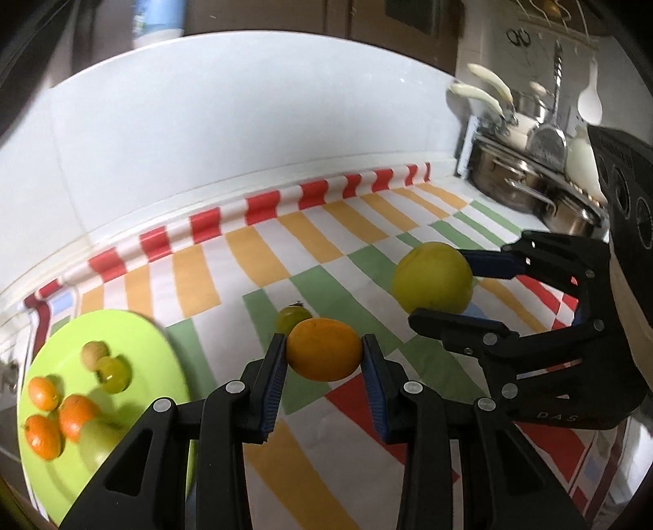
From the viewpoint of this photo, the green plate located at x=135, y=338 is 15.9 centimeters away.
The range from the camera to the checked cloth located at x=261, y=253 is 26.7 centimeters.
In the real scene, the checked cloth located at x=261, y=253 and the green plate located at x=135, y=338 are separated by 15.8 centimeters, point to point.
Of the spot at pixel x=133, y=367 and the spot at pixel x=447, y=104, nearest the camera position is the spot at pixel x=133, y=367.
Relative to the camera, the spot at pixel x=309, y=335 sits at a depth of 10.8 centimeters.
